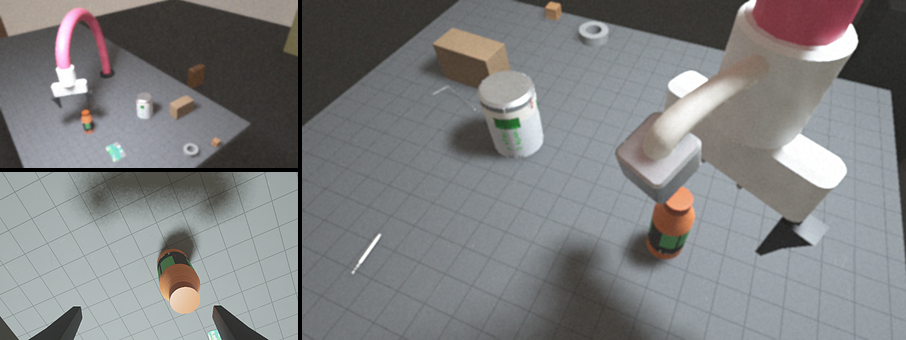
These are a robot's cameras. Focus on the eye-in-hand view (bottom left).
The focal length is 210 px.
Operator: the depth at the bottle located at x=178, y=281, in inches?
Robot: I'd estimate 8.4 in.
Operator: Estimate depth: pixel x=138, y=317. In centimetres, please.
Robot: 33.4 cm from the camera.
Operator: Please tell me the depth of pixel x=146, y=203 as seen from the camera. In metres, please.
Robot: 0.278 m or so.
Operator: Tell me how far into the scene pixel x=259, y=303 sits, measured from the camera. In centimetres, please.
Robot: Roughly 32.8 cm from the viewpoint.
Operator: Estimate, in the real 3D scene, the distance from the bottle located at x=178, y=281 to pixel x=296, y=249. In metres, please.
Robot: approx 0.206 m
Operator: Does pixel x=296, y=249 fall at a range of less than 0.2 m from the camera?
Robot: nope
